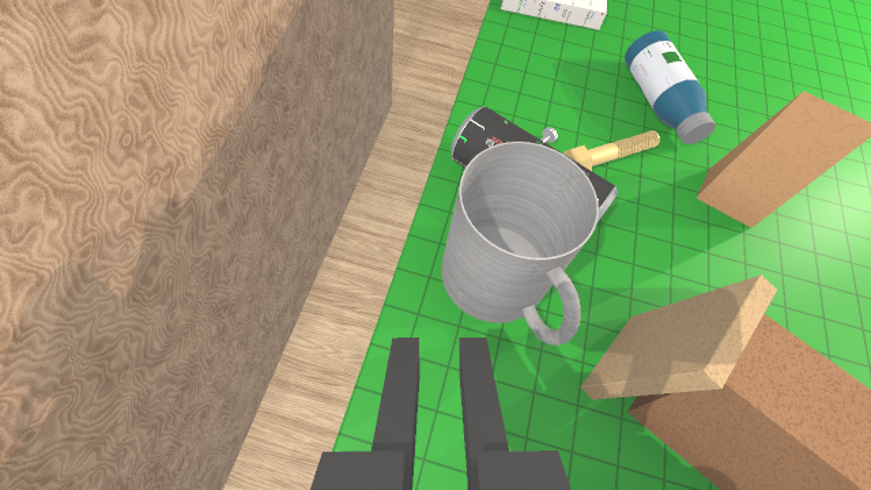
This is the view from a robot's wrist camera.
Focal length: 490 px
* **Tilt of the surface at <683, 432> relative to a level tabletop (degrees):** 90
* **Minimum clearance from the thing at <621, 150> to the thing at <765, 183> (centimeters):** 5.3
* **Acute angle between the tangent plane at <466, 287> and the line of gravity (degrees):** 0
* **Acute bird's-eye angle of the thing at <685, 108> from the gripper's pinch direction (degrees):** 76
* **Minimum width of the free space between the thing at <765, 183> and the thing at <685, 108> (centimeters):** 2.7
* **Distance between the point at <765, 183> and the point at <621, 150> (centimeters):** 11.5
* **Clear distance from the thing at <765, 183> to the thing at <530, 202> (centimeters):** 16.7
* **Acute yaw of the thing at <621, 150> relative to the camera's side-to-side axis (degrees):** 23
